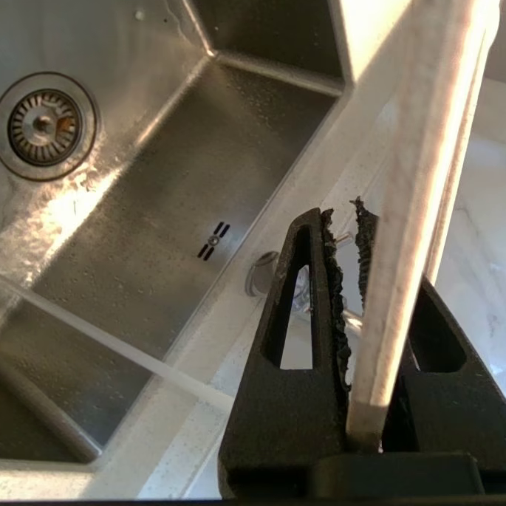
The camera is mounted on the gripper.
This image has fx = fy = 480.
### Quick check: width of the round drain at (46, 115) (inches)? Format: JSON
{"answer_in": 4.5}

